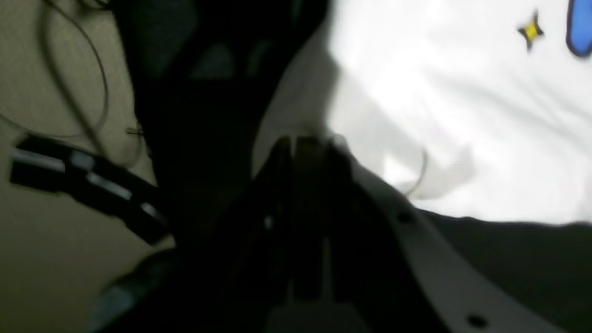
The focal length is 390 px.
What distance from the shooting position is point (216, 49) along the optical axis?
17.0 cm

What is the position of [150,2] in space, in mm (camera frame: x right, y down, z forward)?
(-57, -64, 158)

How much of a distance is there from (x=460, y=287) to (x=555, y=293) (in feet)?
1.038

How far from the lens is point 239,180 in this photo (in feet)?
0.650

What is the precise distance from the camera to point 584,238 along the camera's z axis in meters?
0.267

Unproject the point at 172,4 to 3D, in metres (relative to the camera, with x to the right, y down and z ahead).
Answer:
(-0.049, -0.064, 0.160)

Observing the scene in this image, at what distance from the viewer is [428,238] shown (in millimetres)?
73

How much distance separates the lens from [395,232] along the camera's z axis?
0.243ft

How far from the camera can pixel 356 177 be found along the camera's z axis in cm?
9.4

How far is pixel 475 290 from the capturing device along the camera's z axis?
0.061 metres

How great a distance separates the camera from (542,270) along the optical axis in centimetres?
28.0

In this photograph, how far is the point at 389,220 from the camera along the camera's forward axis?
0.078 metres

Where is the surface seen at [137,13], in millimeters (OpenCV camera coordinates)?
(-62, -60, 159)
